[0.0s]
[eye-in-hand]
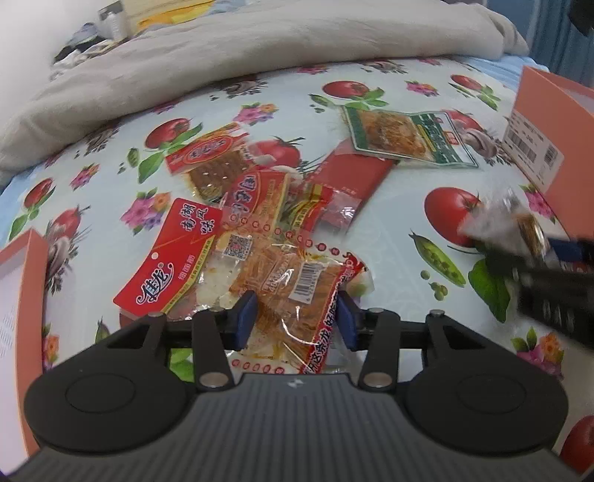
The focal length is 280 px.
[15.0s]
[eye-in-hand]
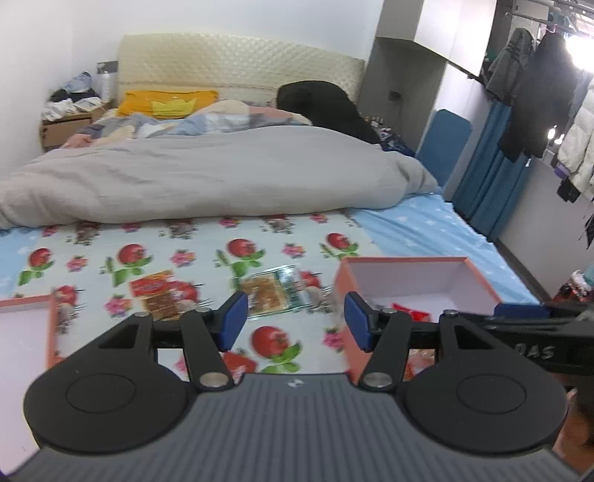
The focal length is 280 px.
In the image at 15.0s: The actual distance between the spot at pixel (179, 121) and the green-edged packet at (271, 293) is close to 105 centimeters.
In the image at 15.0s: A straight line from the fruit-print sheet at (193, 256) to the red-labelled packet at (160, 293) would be 13 centimeters long.
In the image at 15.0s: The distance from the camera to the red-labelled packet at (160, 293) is 48 centimeters.
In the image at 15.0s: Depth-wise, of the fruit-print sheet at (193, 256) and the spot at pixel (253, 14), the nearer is the fruit-print sheet at (193, 256).
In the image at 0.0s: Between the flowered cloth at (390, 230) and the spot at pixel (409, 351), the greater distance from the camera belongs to the flowered cloth at (390, 230).
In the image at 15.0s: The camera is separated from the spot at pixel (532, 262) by 176 centimeters.
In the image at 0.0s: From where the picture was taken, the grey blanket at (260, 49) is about 37 centimeters away.
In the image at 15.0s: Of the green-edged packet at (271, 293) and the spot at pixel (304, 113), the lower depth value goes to the green-edged packet at (271, 293).
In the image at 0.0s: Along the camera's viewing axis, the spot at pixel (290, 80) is 39 centimeters out.
